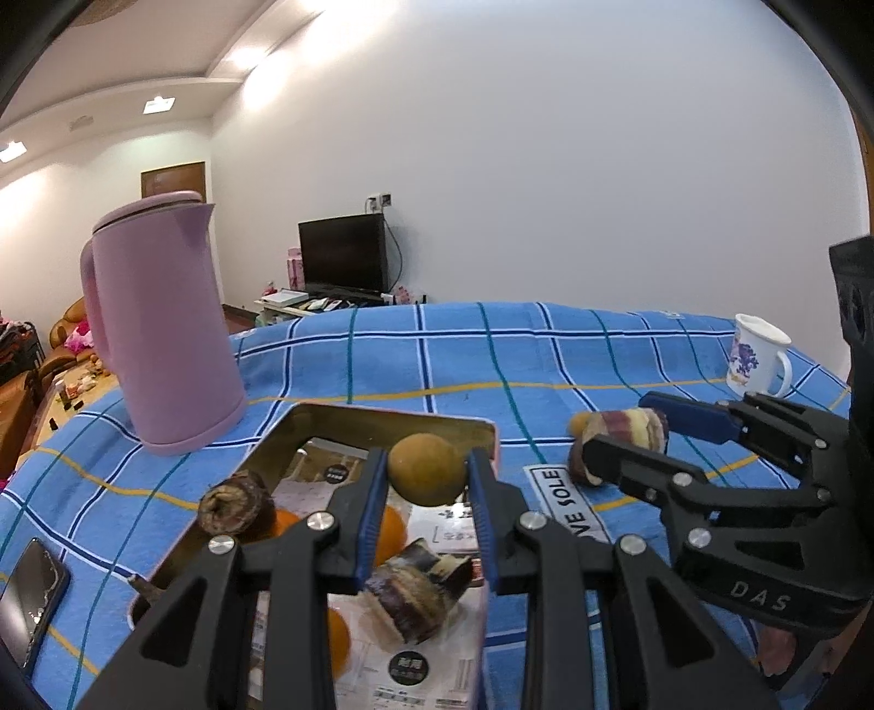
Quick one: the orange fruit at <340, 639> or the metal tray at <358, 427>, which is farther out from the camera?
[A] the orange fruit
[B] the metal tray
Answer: B
